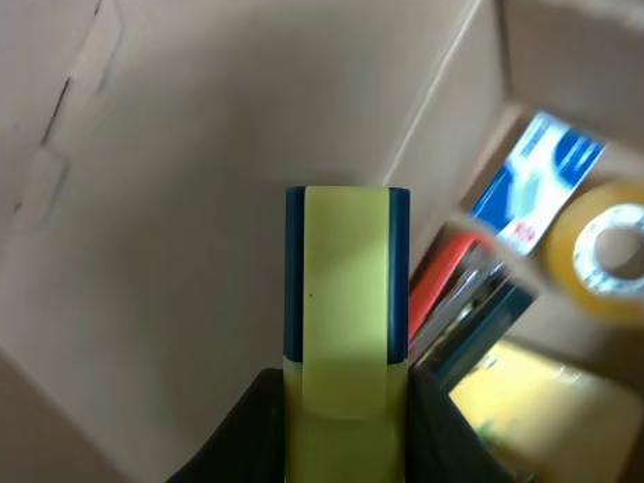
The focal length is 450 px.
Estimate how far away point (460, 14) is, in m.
0.118
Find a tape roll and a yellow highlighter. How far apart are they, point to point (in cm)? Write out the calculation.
Tape roll: at (633, 247), depth ≈ 17.9 cm
Yellow highlighter: at (346, 219), depth ≈ 8.0 cm
Offset in the image plane ≈ 11.6 cm
Depth offset = 17.9 - 8.0 = 9.9 cm
Distance = √(offset in the image plane² + depth offset²) = √(11.6² + 9.9²) = 15.3 cm
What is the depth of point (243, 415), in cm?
7.1
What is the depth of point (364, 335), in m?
0.079
